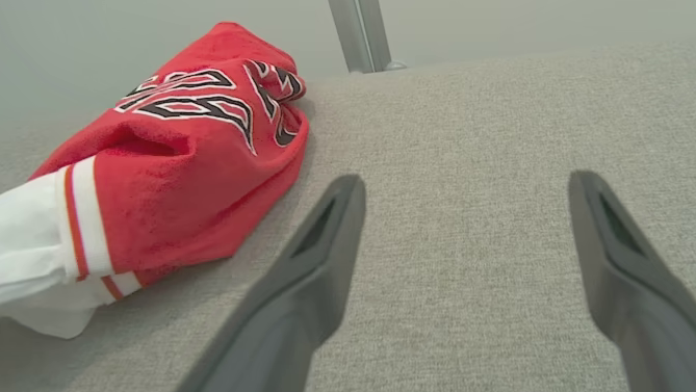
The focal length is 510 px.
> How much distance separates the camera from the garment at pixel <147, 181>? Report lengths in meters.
about 0.252 meters
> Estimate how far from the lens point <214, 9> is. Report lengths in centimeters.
about 80.8 centimeters
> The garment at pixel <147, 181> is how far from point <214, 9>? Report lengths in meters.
about 0.632 meters
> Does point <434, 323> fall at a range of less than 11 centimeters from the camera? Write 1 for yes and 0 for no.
0
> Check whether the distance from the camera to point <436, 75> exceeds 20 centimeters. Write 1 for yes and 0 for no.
1
